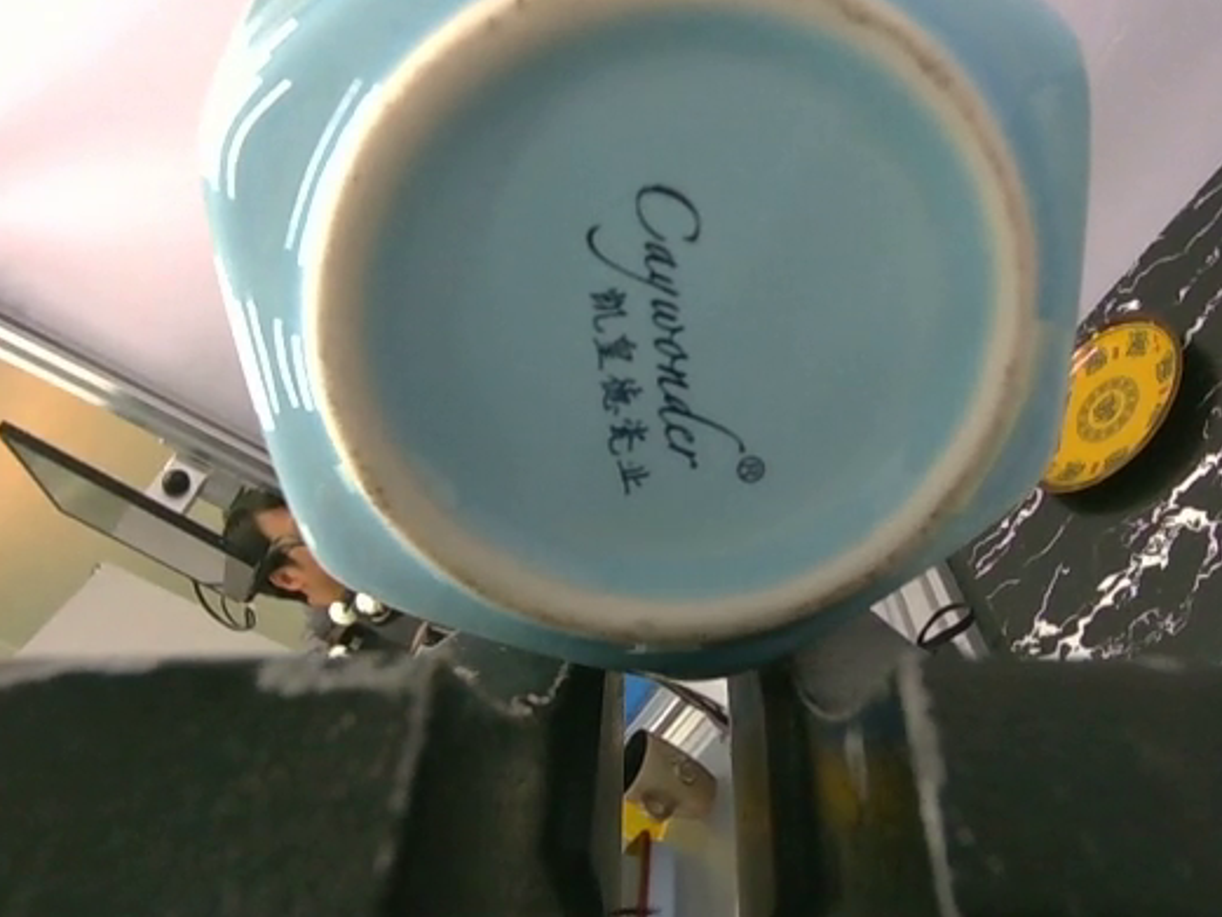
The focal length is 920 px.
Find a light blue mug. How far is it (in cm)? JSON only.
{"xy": [648, 139], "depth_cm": 6.4}
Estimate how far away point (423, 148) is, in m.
0.062
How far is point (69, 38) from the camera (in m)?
0.698
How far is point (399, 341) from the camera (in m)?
0.068
